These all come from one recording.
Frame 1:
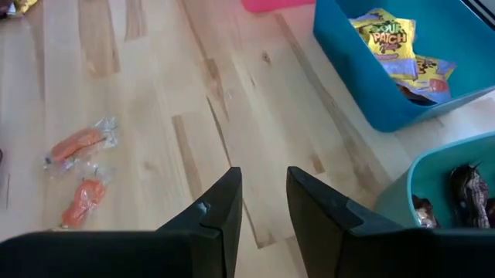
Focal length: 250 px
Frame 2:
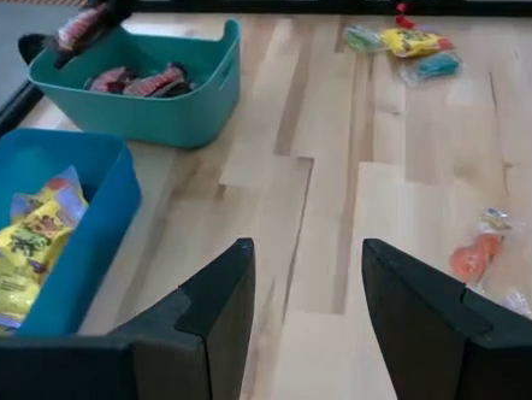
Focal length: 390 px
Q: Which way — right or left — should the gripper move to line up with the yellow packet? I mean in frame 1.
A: right
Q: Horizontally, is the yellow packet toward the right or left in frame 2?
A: right
